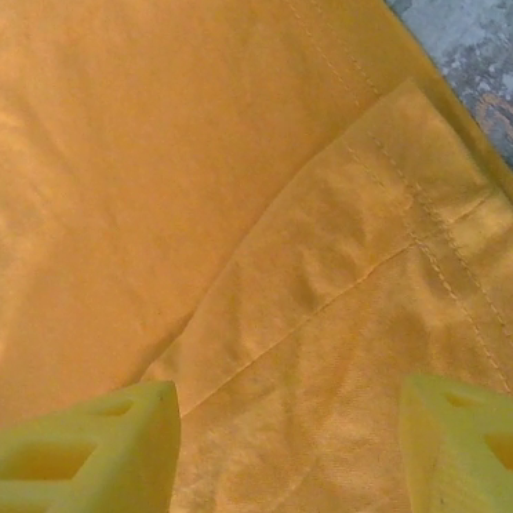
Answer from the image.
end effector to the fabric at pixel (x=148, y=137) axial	10.0 cm
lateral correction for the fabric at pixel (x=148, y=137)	left
